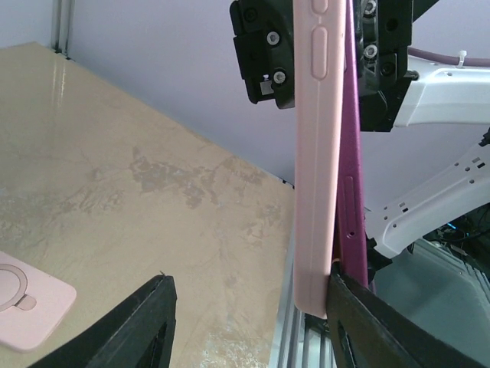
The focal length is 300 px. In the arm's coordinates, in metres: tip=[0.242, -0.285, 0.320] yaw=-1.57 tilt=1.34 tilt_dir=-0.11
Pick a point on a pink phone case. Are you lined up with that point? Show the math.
Pink phone case: at (318, 18)
Spot straight below the gripper: below the picture
Error right in the picture ≈ -0.015 m
Error up in the picture ≈ 0.027 m
Picture right, in the arm's axes = (cos(yaw), sin(yaw)) = (cos(-1.57), sin(-1.57)) = (0.001, -1.000)
Picture up, in the arm's axes = (-sin(yaw), cos(yaw)) = (1.000, 0.001)
Move = error right · picture right + error up · picture up = -0.015 · (0.001, -1.000) + 0.027 · (1.000, 0.001) = (0.027, 0.015) m
New position = tip + move = (0.242, -0.285) + (0.027, 0.015) = (0.269, -0.270) m
Length of the move = √(0.027² + 0.015²) = 0.031 m
Lined up (within 0.02 m)? 0.031 ≥ 0.02, so no
